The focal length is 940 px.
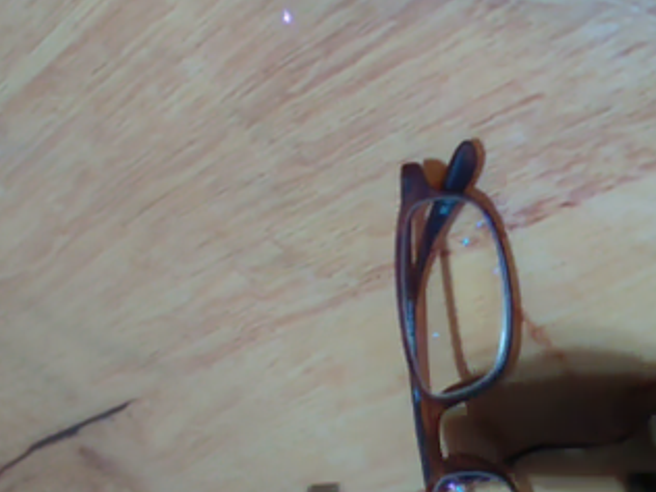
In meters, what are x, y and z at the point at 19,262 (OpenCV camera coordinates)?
(-0.107, 0.006, 0.324)

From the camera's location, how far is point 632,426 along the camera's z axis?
21.9 cm

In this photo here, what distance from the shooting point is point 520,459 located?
0.238 meters

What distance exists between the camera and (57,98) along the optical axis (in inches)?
11.30

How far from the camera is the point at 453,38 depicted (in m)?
0.212

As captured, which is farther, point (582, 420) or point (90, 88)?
point (90, 88)

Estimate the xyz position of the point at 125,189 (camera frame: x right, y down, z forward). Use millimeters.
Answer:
(-61, -17, 284)

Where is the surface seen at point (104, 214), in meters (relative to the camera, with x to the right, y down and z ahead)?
(-0.070, -0.010, 0.293)

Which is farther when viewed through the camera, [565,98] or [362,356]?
[362,356]

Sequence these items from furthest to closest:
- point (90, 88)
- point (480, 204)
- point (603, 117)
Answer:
point (90, 88) → point (480, 204) → point (603, 117)

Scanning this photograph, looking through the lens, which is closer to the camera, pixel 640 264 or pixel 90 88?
pixel 640 264

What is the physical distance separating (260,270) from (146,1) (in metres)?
0.080

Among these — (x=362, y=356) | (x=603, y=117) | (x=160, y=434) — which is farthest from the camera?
(x=160, y=434)

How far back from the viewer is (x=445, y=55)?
214mm

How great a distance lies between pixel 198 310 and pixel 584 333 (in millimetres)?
119

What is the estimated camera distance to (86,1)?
10.55 inches

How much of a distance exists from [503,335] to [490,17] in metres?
0.075

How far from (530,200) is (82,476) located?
0.697 ft

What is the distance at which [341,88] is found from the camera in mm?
232

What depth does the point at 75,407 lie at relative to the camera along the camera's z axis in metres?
0.334

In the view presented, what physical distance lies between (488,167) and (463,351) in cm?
4.9

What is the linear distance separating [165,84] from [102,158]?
38 millimetres

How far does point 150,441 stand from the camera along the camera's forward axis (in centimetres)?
31.7
